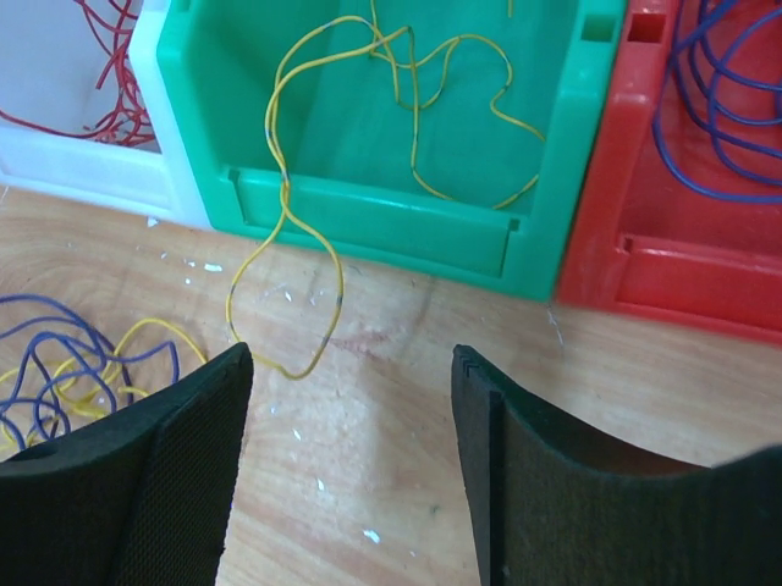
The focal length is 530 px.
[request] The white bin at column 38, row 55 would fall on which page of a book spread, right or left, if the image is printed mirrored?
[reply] Right
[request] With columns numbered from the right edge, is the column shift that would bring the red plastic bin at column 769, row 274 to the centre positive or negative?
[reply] Positive
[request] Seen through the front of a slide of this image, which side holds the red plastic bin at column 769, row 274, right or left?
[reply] Right
